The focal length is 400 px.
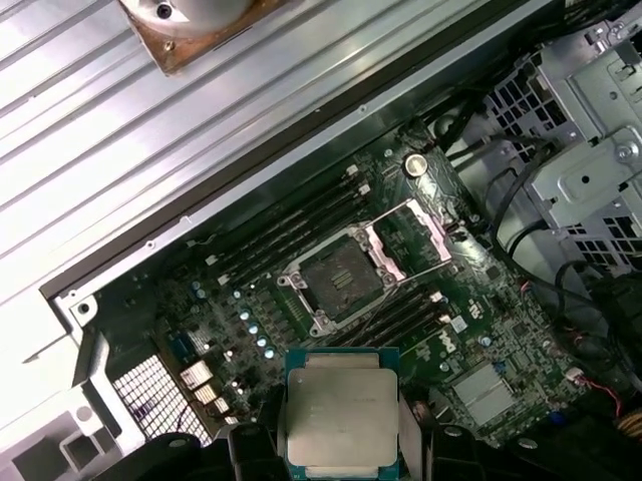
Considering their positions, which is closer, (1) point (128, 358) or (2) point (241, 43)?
(1) point (128, 358)

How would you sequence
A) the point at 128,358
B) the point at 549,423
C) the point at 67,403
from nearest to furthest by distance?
the point at 67,403 < the point at 128,358 < the point at 549,423

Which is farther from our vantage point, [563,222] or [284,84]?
[284,84]

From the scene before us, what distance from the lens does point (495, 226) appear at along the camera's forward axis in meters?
0.338

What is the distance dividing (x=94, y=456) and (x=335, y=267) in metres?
0.279

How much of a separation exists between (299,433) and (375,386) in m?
0.034

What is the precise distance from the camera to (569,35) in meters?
0.288

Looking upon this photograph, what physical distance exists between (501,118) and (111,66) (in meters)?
0.381

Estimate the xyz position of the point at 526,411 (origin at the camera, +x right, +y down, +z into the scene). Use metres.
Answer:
(0.193, 0.155, 0.368)

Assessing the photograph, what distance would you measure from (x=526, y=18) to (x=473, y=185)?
17.9cm

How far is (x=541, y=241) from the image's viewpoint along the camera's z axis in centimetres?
38.4

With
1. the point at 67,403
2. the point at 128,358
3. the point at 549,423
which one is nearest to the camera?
the point at 67,403

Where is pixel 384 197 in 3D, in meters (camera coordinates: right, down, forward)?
(0.060, -0.045, 0.369)

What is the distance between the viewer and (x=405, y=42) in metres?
0.391

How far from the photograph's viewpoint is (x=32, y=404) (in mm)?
381

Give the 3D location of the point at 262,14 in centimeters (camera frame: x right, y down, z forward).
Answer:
(-5.6, -22.7, 38.6)

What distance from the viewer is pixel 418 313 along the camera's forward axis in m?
0.363

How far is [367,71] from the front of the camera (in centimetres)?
39.1

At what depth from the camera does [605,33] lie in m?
0.278

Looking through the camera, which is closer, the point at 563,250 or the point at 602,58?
the point at 602,58

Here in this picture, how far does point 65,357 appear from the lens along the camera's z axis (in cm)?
21.7

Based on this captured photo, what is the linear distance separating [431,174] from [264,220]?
161 mm

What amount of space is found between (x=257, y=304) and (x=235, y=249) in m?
0.054
